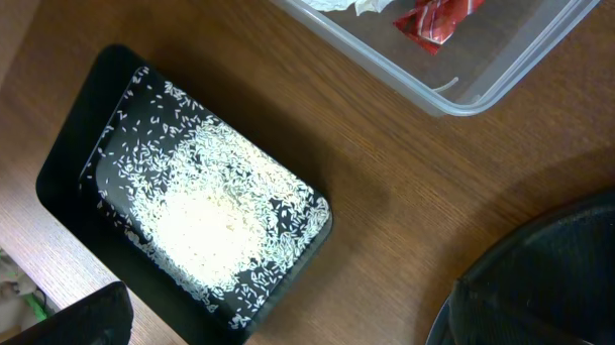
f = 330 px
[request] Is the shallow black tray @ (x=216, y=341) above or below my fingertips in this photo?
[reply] The shallow black tray @ (x=216, y=341) appears below the fingertips in the photo.
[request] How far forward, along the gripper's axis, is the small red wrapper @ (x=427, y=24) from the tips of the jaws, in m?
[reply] About 0.195 metres, forward only.
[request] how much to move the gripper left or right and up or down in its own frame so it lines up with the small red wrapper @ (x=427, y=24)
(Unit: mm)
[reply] You'd move 99 millimetres right and 71 millimetres up.
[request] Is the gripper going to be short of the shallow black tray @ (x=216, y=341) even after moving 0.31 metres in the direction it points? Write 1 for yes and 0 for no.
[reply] 0
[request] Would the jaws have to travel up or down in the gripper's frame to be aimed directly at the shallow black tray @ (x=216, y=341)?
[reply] It's down.
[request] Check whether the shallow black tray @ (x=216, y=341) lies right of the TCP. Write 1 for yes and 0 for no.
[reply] 0
